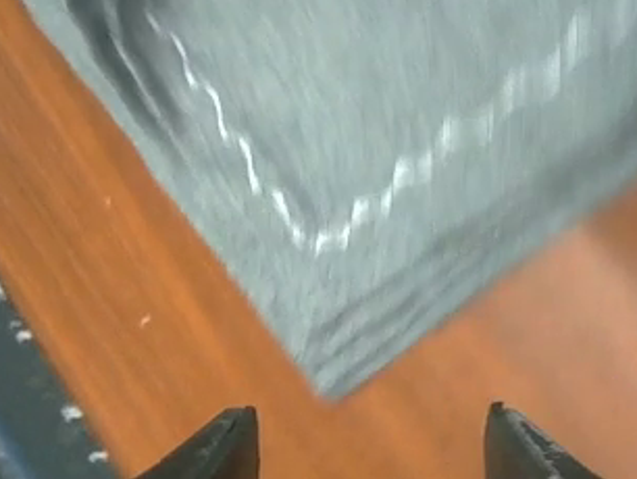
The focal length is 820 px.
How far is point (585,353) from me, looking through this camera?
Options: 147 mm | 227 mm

227 mm

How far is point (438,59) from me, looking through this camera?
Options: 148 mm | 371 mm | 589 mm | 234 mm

234 mm

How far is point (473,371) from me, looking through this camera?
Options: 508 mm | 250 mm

250 mm

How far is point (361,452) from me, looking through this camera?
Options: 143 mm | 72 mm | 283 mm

283 mm

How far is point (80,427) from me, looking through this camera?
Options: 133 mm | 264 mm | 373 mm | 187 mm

373 mm

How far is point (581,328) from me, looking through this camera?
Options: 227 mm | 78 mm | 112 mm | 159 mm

227 mm

